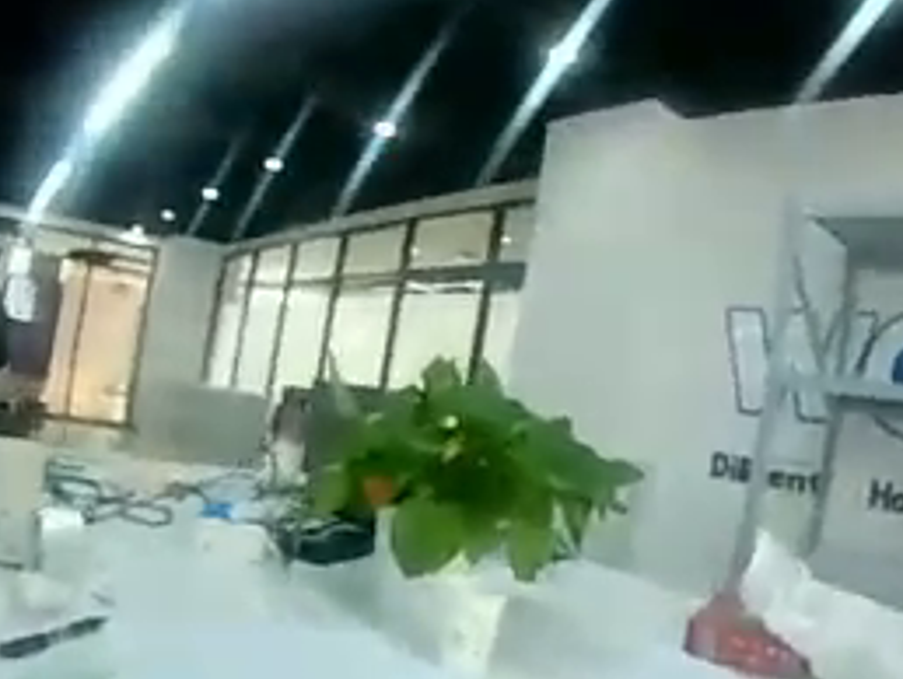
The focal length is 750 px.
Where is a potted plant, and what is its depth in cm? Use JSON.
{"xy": [477, 491], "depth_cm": 79.0}
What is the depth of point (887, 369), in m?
2.47
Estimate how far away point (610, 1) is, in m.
2.91
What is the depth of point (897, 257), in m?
2.38
